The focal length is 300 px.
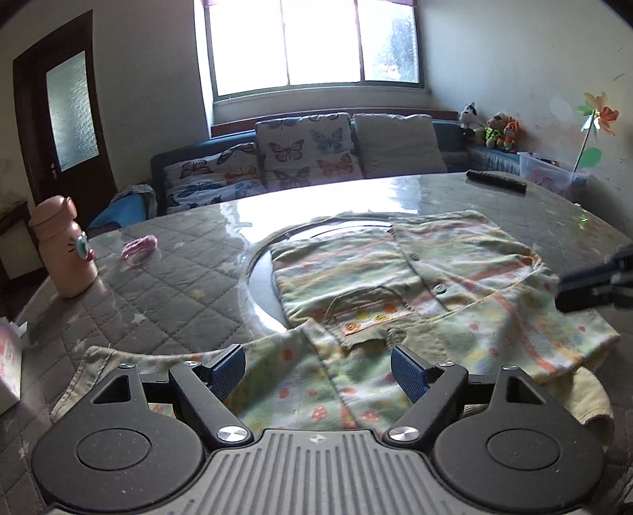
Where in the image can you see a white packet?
(8,365)

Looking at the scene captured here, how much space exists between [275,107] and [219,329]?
2.497 m

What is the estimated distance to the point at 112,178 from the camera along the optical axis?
165.5 centimetres

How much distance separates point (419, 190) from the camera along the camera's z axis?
0.564 metres

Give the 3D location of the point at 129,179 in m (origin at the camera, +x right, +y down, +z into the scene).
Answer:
(-1.344, -0.704, 1.686)

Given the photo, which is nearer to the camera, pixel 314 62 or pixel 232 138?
pixel 232 138

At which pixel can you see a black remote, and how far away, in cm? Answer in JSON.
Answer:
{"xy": [497, 181], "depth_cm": 60.0}

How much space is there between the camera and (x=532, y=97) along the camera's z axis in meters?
1.290

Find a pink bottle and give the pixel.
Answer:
(65,248)

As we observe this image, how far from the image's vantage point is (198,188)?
156.6 cm

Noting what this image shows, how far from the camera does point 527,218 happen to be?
0.436 meters

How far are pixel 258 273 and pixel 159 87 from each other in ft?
6.389

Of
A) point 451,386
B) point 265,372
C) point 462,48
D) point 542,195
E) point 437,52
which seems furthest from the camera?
point 437,52

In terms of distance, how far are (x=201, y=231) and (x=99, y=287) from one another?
7.99 inches

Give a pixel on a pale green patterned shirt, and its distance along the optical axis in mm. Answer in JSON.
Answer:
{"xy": [400, 285], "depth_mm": 297}

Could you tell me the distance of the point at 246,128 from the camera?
189.1 cm

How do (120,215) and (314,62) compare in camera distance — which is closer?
(120,215)

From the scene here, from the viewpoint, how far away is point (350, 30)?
2050 mm

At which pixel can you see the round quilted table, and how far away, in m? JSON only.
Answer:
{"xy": [166, 301], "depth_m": 0.313}

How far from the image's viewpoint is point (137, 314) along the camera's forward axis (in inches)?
11.73

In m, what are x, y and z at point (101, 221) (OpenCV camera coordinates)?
(-1.048, -0.275, 1.108)

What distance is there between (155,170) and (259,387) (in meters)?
1.904
